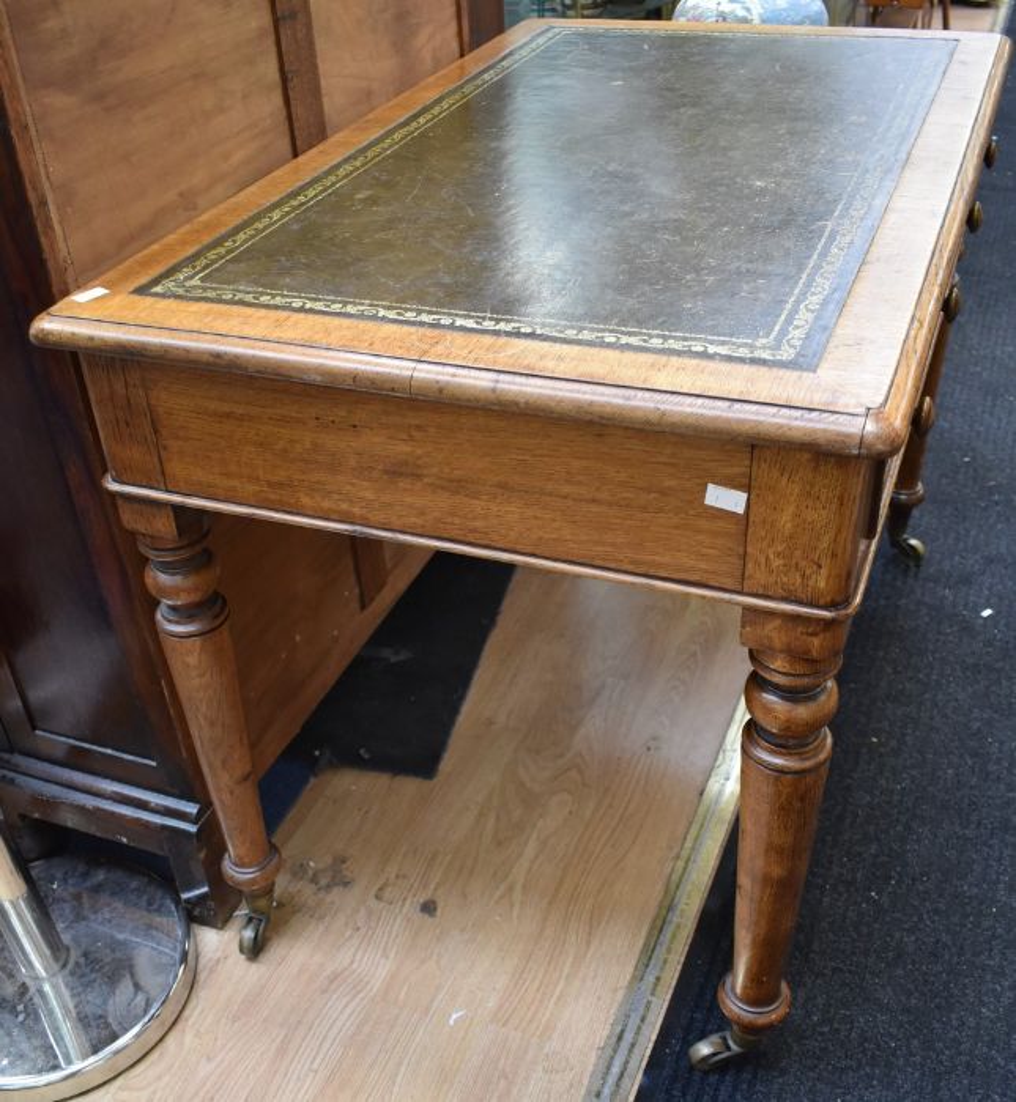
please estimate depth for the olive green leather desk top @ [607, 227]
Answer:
211.4 cm from the camera.
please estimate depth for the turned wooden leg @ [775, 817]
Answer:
202.3 cm from the camera.
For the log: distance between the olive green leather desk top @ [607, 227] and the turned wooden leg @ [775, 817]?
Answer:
It comes to 68.3 cm.
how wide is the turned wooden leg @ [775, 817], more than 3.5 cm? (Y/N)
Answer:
Y
